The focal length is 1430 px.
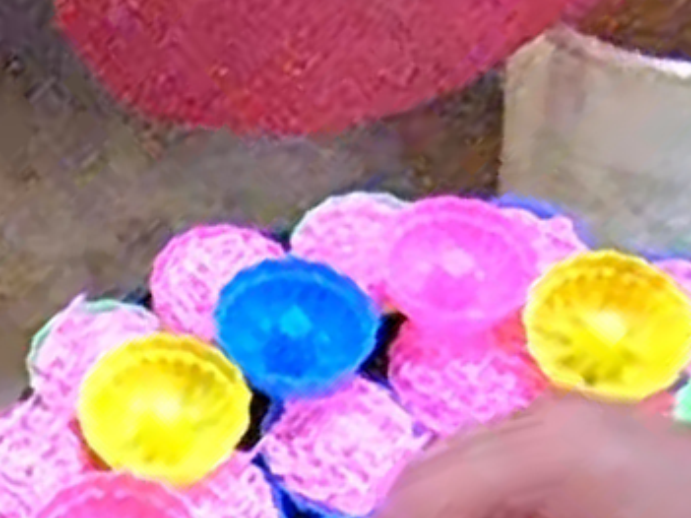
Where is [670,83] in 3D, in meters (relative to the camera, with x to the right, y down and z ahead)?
(0.202, -0.111, 0.945)

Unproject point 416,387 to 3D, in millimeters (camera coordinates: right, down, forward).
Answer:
(27, 50, 565)

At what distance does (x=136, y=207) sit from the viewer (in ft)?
4.110

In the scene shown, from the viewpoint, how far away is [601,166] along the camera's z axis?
3.383 ft

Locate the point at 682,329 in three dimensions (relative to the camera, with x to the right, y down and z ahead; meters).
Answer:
(0.127, 0.027, 0.574)

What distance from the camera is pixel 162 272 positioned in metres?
0.591

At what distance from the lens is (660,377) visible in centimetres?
56.5

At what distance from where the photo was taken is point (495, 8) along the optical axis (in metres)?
0.971

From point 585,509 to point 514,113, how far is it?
73.6 cm

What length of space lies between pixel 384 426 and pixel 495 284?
0.075 m

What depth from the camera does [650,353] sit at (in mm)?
570

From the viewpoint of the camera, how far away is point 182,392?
536 millimetres

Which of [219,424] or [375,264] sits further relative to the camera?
[375,264]

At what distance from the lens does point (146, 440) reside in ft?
1.723

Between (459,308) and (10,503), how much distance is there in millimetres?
190

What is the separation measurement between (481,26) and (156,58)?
0.279 m

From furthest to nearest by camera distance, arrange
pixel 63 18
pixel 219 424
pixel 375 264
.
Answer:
pixel 63 18 > pixel 375 264 > pixel 219 424

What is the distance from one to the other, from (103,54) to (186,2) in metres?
0.109

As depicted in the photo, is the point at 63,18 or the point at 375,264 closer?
the point at 375,264

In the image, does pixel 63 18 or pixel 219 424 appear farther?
pixel 63 18

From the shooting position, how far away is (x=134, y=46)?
112.9cm

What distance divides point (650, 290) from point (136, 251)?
0.751m

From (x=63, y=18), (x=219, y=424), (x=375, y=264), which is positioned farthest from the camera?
(x=63, y=18)
